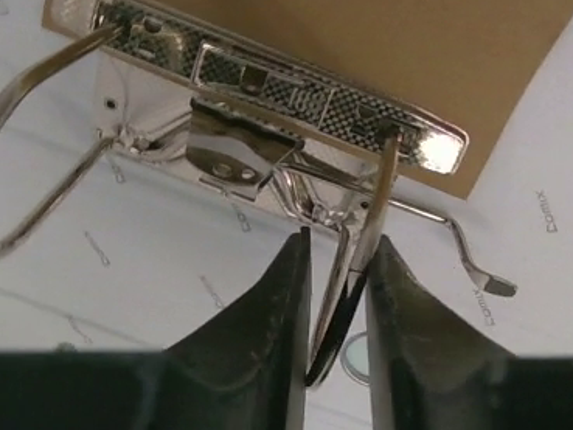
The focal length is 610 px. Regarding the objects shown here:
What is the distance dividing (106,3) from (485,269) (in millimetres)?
137

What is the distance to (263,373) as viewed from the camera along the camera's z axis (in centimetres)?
6.9

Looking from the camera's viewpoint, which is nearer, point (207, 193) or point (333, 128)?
point (333, 128)

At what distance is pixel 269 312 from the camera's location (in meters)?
0.097

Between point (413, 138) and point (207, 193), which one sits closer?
point (413, 138)

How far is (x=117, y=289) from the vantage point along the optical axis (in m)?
0.229

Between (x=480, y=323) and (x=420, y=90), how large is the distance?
0.290 feet

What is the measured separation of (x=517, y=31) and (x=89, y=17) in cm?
11.1

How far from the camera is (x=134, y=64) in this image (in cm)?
15.7

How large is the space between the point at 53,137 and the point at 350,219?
0.097 meters

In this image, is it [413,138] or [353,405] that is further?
[353,405]

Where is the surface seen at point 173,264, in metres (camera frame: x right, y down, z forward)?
(-0.039, 0.017, 0.218)

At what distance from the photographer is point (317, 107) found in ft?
0.513

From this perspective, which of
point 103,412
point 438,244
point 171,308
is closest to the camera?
point 103,412

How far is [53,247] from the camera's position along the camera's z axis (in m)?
0.224

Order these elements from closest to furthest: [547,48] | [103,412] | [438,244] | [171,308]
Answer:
1. [103,412]
2. [547,48]
3. [438,244]
4. [171,308]

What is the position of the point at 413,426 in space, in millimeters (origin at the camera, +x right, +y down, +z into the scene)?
(10, 17, 49)

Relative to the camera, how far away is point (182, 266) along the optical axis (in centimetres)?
21.8

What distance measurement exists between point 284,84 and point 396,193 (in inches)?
2.08

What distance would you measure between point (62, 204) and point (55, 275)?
3.3 cm

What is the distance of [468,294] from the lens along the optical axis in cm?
20.0

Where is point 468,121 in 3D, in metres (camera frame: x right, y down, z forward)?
(0.051, -0.026, 0.165)

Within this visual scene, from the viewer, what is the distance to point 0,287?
9.48 inches
